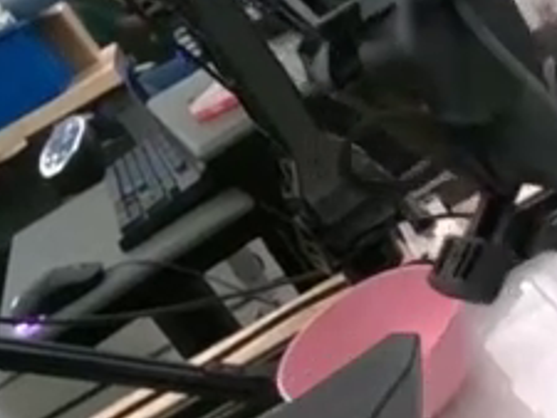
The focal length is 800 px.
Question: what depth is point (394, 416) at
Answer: approximately 8.4 cm

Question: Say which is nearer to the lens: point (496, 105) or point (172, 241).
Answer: point (496, 105)

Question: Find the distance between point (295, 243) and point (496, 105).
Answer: approximately 75.3 cm

